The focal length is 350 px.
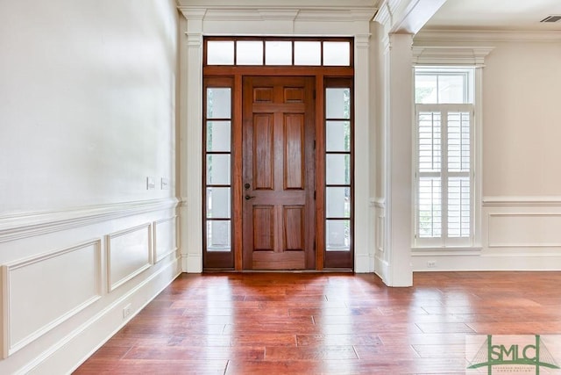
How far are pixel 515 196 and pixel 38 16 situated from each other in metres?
4.78

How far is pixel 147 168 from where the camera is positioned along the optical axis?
120 inches

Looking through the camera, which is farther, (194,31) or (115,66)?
(194,31)

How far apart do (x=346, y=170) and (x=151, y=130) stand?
2.23 m

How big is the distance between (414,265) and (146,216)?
9.96ft

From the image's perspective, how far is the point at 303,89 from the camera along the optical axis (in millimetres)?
4141

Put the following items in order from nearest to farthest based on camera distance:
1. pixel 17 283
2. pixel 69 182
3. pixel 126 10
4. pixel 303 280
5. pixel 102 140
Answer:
pixel 17 283, pixel 69 182, pixel 102 140, pixel 126 10, pixel 303 280

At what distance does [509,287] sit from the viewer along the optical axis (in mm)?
3502

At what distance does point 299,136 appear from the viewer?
4133 millimetres

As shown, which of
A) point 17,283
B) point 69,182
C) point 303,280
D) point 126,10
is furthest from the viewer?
point 303,280

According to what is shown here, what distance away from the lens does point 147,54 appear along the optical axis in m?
3.04

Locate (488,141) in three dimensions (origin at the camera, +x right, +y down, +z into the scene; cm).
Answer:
(247, -54, 416)

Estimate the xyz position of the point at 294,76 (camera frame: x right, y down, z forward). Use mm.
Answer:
(170, -1302, 4133)

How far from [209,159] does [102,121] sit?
1941mm

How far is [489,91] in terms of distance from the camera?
4.16 meters

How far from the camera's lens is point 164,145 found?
3.52 metres

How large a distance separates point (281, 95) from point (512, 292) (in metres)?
3.13

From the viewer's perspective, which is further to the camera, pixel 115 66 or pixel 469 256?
pixel 469 256

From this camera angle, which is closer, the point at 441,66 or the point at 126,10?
the point at 126,10

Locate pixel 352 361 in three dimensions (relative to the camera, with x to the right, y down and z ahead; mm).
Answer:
(417, 1001, 2021)

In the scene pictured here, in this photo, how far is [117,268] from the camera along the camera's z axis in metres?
2.45

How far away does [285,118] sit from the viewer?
414 cm

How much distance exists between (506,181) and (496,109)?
34.0 inches
